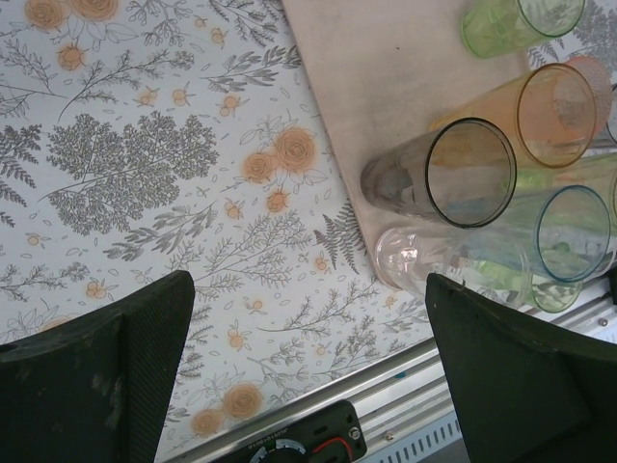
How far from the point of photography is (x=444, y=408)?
46.8 centimetres

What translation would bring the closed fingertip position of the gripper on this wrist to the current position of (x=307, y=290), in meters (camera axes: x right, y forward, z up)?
(0.001, 0.254, -0.044)

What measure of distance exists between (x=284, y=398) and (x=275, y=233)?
7.08 inches

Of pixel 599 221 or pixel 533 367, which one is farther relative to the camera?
pixel 599 221

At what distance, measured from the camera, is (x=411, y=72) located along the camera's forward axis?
0.414 metres

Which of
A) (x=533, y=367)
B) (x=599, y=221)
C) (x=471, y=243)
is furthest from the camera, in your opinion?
(x=599, y=221)

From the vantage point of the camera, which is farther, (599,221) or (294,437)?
(294,437)

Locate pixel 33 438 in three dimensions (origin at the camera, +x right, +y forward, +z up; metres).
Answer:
(-0.048, 0.067, -0.037)

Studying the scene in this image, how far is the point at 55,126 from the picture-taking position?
0.326 meters

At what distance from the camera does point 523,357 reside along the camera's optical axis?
8.1 cm

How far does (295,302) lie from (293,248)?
58mm

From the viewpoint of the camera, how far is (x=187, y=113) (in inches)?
14.02

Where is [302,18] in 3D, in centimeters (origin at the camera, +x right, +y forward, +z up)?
(-0.3, 37.6, 21.4)

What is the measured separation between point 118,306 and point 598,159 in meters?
0.412

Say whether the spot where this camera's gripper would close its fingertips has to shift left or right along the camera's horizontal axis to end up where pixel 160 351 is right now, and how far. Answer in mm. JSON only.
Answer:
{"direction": "left", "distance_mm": 46}

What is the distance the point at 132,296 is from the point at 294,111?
30.9cm

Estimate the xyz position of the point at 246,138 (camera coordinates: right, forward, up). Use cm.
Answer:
(-5.8, 37.3, 9.3)

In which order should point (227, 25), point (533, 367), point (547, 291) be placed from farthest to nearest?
point (547, 291) > point (227, 25) > point (533, 367)

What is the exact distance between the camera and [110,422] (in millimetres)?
87

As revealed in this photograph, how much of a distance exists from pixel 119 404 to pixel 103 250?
0.291 metres

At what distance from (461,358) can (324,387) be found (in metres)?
0.335

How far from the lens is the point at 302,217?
1.298 ft

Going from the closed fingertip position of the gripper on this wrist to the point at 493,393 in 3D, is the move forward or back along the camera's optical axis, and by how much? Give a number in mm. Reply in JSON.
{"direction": "back", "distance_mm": 55}

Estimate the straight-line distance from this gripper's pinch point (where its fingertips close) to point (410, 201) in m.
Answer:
0.182

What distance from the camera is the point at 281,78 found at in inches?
14.87

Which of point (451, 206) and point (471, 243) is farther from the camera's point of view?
point (451, 206)

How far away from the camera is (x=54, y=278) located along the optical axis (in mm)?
336
